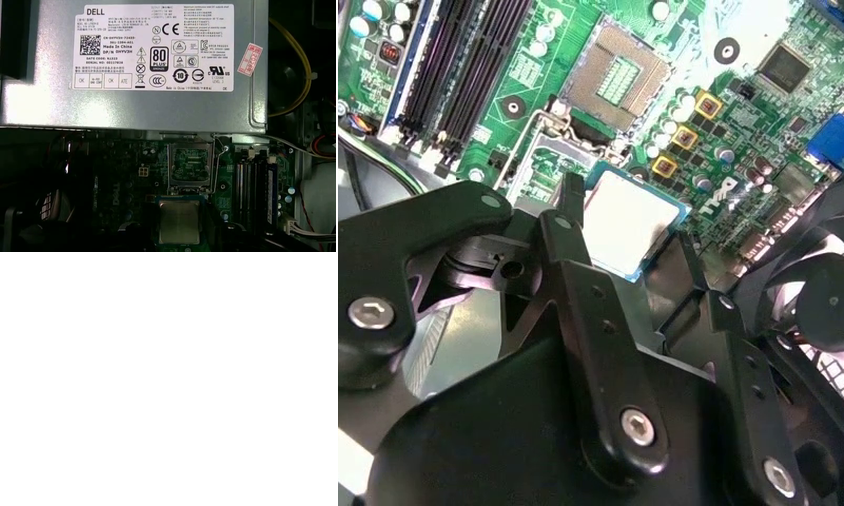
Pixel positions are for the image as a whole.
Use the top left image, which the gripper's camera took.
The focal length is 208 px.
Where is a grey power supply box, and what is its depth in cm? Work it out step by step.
Location: (131, 62)
Endpoints: (27, 63), (267, 66)
Size in pixels = √((267 - 27)² + (66 - 63)²) = 240 px
Actual size ≈ 11.7 cm
Distance = focal length · actual size / size in pixels = 208 · 11.7 / 240 = 10.1 cm
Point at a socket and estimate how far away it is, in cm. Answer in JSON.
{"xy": [190, 163], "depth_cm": 23.8}
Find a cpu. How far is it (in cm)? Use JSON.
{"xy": [179, 222], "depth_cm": 14.8}
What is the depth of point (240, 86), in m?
0.097
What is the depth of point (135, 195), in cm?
23.9
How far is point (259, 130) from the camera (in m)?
0.097
